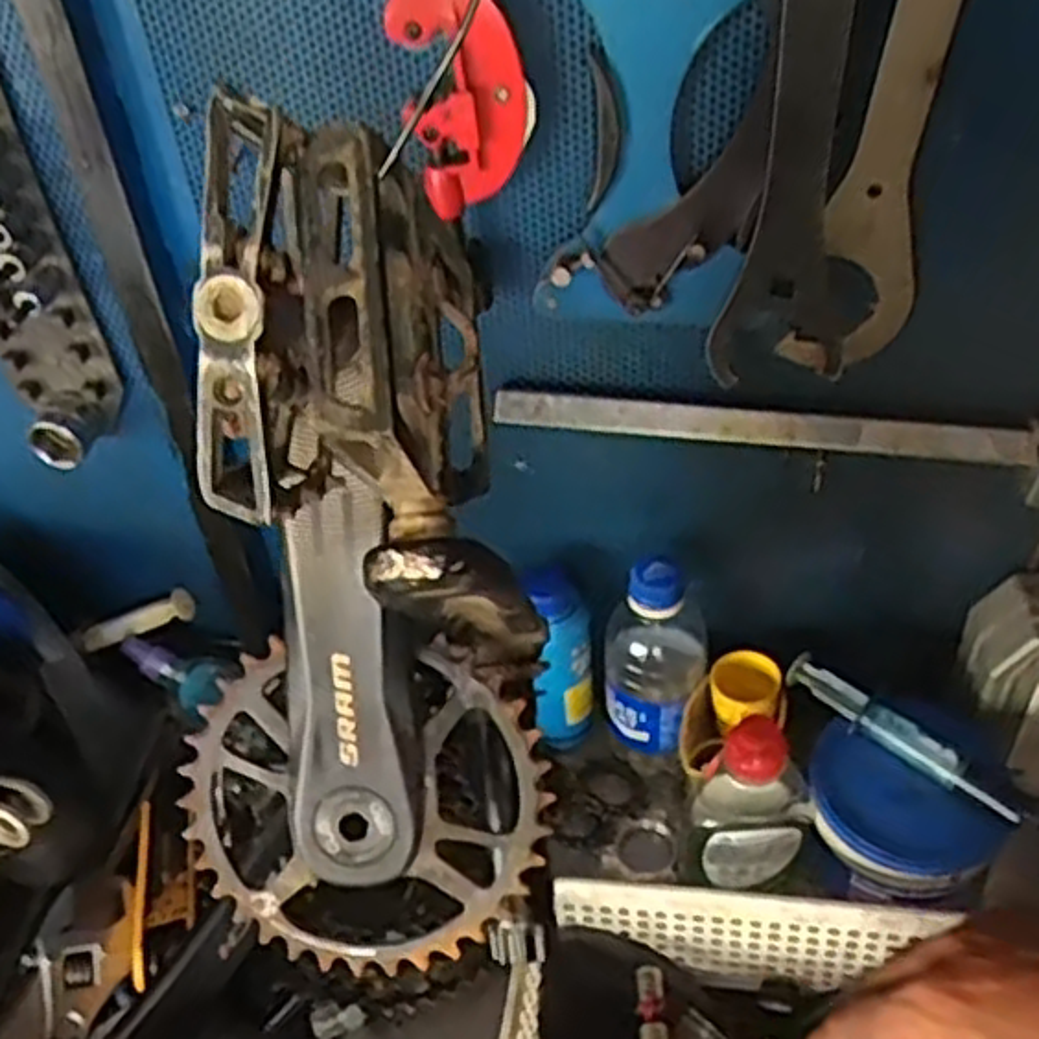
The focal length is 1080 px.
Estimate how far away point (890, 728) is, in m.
0.586
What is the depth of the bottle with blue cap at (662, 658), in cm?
65.3
